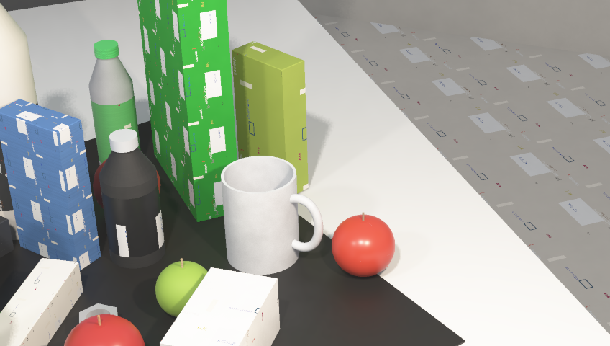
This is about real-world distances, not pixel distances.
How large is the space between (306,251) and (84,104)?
0.538 meters

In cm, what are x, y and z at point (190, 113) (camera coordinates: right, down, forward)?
(-12.9, -6.7, 124.9)

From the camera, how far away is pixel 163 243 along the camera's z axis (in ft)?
4.130

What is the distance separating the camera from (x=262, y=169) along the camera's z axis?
49.12 inches

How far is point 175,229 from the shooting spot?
1309mm

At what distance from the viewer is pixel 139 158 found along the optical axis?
47.15 inches

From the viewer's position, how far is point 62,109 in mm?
1596

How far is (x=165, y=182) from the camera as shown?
1.405 metres

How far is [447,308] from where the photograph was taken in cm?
116.6

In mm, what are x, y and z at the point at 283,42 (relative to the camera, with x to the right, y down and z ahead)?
(-35, -209, 1783)

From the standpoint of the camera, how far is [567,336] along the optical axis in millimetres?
1120

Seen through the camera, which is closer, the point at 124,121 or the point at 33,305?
the point at 33,305

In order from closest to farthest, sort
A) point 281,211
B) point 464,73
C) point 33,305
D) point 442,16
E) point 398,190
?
1. point 33,305
2. point 281,211
3. point 398,190
4. point 464,73
5. point 442,16

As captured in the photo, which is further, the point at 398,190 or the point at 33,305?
the point at 398,190

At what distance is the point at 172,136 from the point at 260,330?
0.354 meters

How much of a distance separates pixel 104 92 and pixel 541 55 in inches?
104.29

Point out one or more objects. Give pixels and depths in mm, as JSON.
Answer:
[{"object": "mug", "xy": [265, 215], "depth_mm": 1186}]

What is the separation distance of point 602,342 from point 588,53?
2.810 m
